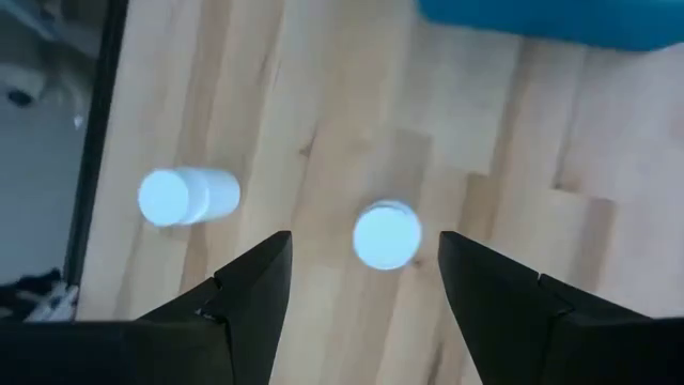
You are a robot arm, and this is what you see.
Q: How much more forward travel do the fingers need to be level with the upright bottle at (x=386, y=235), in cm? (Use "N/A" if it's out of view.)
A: 7.7 cm.
